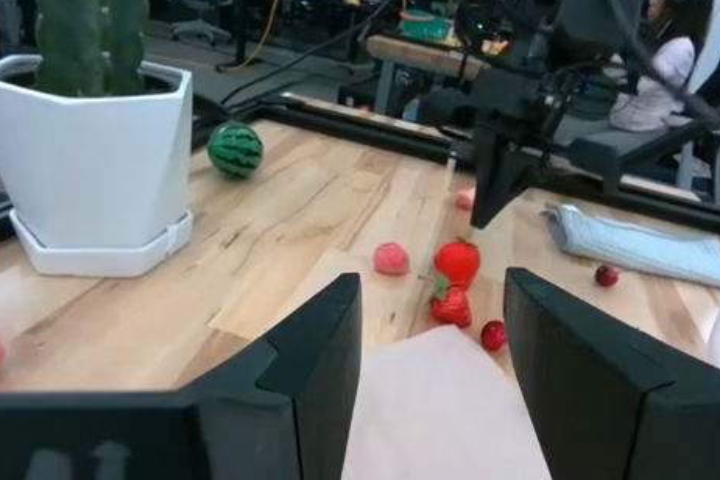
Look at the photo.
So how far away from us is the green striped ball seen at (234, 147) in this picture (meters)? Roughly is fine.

Approx. 0.56 meters.

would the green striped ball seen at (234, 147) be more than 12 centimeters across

No.

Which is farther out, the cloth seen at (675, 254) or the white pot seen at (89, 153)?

The cloth.

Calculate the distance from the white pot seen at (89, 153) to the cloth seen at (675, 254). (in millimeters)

Approx. 586 millimeters.

